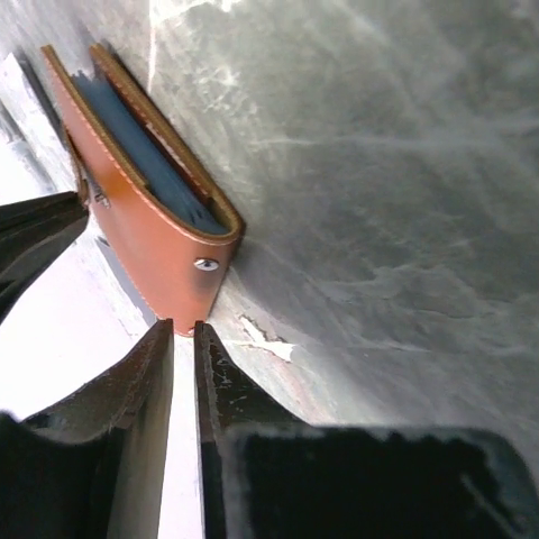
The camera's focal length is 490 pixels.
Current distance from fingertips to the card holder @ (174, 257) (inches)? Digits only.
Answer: 0.9
